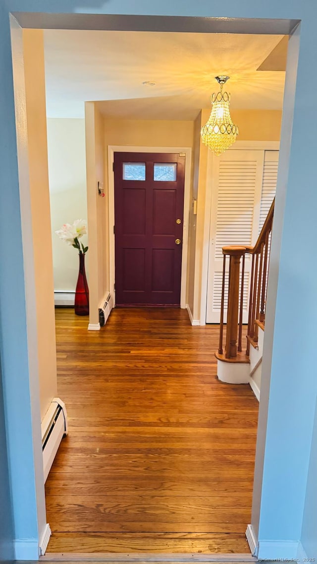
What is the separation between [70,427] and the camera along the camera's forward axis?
2.38 metres

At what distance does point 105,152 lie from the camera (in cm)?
466

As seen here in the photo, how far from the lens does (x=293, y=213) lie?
1.26 meters

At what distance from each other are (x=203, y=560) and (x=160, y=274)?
3779 mm

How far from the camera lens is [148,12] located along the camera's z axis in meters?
1.15

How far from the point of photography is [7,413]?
54.4 inches

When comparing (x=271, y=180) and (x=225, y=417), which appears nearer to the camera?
(x=225, y=417)

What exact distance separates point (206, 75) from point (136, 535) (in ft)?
10.0

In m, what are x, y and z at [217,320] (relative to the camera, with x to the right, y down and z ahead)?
(0.72, 0.47, 4.51)

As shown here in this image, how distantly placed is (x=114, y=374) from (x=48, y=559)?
1.65 meters

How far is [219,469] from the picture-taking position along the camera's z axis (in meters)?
2.03

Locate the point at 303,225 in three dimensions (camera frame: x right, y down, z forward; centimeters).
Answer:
(50, -19, 127)

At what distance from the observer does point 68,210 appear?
5.04 meters

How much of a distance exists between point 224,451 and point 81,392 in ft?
3.80

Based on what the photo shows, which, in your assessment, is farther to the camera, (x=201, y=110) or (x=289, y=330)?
(x=201, y=110)

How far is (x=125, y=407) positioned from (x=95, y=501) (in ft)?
2.75

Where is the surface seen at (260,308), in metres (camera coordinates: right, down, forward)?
(0.79, 0.20, 2.83)

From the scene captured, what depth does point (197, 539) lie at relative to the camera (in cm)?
159

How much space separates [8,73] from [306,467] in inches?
70.1

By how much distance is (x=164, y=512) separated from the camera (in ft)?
5.69

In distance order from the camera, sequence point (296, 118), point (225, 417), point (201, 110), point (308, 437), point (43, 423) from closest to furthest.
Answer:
point (296, 118), point (308, 437), point (43, 423), point (225, 417), point (201, 110)

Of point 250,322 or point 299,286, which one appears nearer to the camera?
point 299,286

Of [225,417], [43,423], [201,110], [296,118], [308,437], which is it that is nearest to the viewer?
[296,118]
